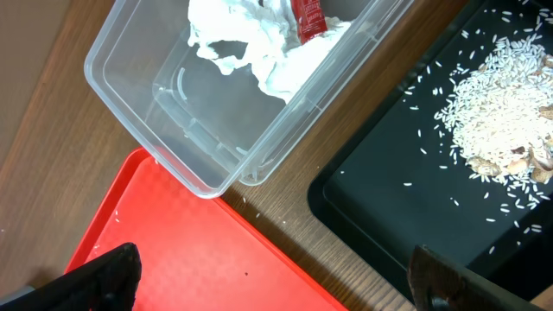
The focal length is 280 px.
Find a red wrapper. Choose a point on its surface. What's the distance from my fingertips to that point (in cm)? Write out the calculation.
Where the fingertips would meet: pixel (273, 257), depth ≈ 9.5 cm
Red wrapper: pixel (308, 12), depth ≈ 25.4 cm
Ahead = object depth − fingertip depth = 25.4 − 9.5 = 15.9 cm
Right of the fingertips ≈ 3.1 cm
Down from the fingertips ≈ -16.4 cm
Total distance = √(ahead² + right² + down²) = √(15.9² + 3.1² + (-16.4)²) = 23.1 cm
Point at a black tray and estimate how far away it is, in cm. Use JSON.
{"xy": [386, 216], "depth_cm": 27.9}
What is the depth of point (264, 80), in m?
0.292
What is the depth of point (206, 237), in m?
0.345
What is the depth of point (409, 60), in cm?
26.6
